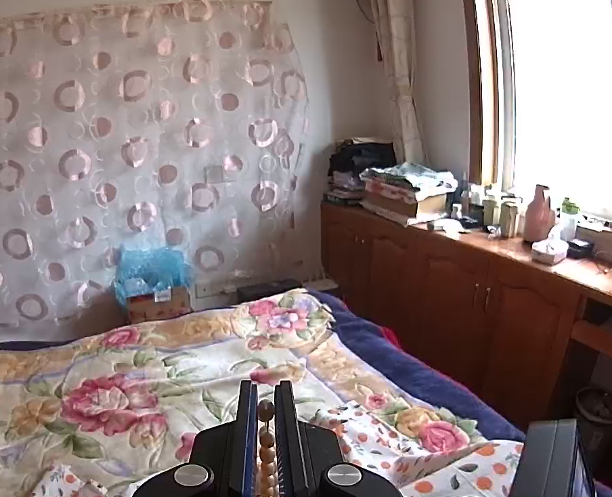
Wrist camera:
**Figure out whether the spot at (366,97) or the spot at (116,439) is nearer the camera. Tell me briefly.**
The spot at (116,439), I think.

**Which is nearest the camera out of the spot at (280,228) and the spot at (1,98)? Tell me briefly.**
The spot at (1,98), I think.

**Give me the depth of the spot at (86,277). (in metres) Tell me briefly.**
Looks like 1.82 metres.

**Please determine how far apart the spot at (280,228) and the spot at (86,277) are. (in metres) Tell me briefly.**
roughly 1.05 metres

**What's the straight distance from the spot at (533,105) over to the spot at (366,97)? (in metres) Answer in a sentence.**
That's roughly 1.00 metres.

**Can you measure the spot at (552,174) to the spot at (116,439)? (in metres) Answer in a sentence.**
They're about 2.00 metres apart.

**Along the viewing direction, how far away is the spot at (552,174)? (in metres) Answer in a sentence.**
The camera is 1.70 metres from the spot at (552,174).

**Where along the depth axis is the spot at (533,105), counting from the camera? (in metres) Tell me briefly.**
1.72 metres or so.

